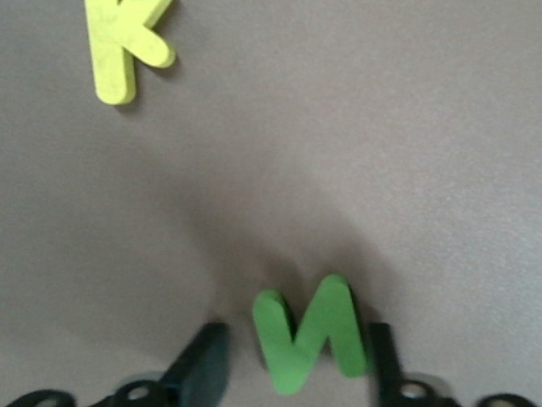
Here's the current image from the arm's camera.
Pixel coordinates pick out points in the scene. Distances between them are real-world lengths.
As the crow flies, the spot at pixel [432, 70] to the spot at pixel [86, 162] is 10.5cm.
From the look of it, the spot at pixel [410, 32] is 13.7cm from the camera.
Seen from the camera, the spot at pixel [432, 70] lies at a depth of 13.9cm.
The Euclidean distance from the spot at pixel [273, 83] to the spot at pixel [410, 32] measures 4.2cm.
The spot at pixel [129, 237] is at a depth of 15.3cm.
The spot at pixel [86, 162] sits 14.9cm from the camera.
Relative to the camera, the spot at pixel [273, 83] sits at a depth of 14.2cm.
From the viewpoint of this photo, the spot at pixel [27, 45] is 14.4cm away.
